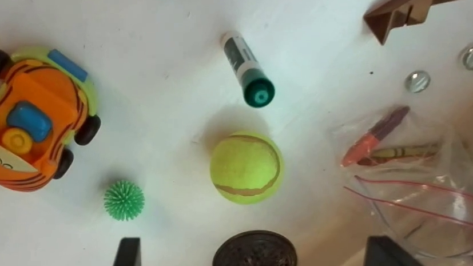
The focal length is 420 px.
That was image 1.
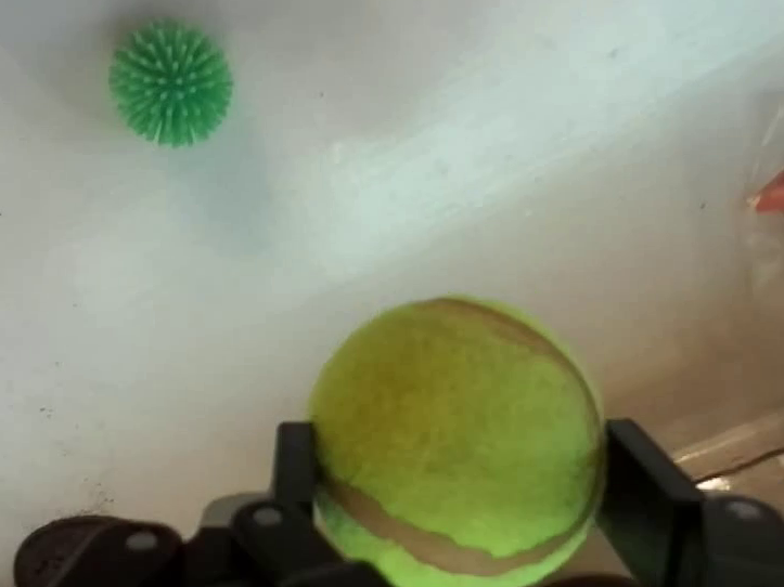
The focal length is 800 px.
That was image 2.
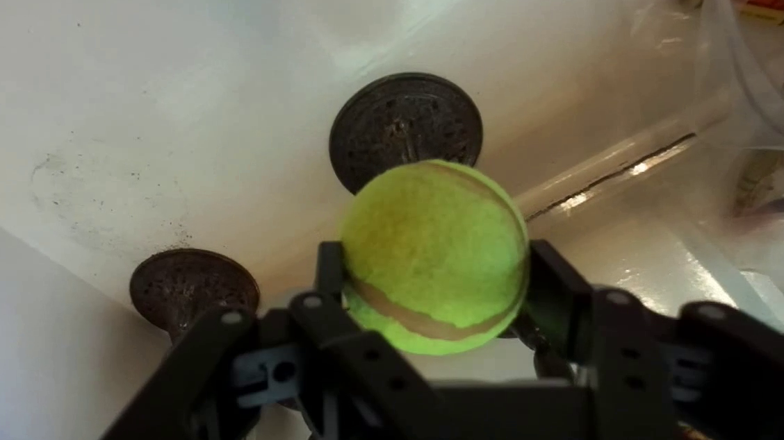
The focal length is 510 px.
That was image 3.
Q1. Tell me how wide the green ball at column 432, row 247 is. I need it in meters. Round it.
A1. 0.05 metres

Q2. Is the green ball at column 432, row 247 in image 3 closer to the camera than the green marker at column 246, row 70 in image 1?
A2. yes

